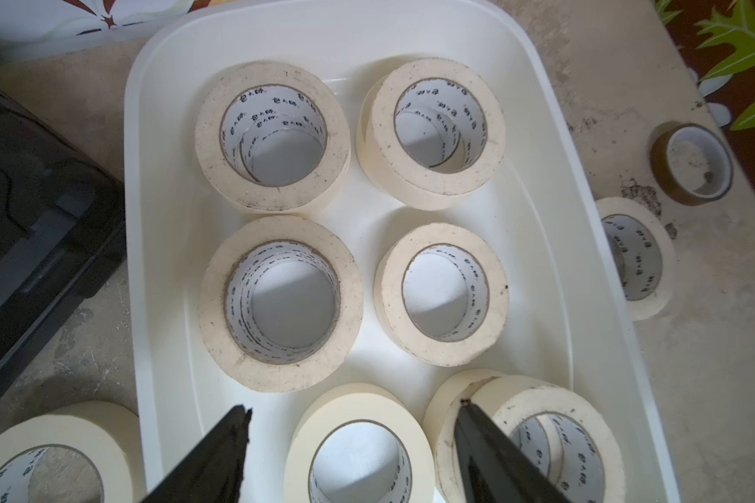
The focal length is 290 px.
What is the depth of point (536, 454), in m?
0.255
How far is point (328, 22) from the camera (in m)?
0.247
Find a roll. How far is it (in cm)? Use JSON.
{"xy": [433, 129], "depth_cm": 32.4}
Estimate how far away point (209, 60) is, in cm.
23.5
